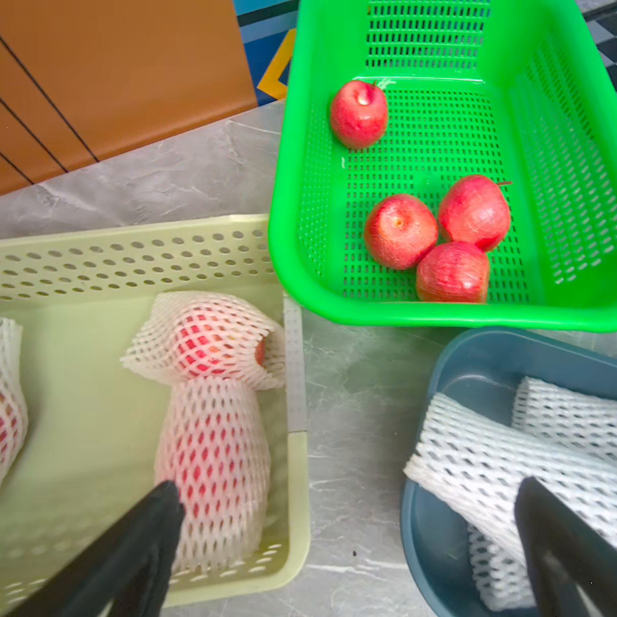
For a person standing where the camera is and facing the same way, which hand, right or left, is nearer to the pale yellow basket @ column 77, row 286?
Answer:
Left
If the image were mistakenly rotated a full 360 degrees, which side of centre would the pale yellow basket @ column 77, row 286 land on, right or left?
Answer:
Left
